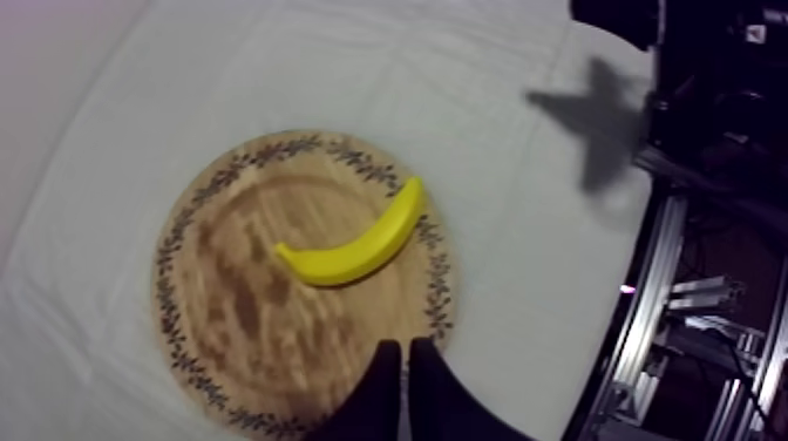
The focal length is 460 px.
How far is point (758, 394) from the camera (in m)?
0.352
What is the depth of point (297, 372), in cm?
40.1
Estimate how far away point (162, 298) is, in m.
0.431
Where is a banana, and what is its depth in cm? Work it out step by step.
Location: (338, 265)
Endpoints: (294, 272), (422, 209)
Apparent size = sqrt((422 - 294)^2 + (272 - 209)^2) = 143 px
True size: about 13.2 cm
Distance = focal length * true size / apparent size = 460 * 13.2 / 143 = 42.5 cm
